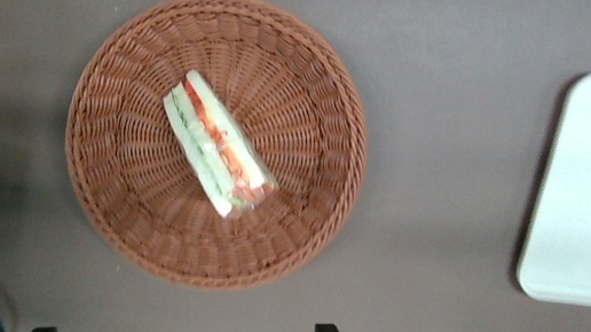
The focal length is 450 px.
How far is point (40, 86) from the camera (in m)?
0.47
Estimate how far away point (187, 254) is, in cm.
48.0
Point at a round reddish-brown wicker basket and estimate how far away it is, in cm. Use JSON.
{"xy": [133, 72], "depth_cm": 45.1}
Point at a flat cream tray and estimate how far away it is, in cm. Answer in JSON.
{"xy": [575, 207], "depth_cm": 50.4}
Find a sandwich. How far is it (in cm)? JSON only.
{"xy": [217, 145], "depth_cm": 38.5}
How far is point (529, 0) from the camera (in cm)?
45.8
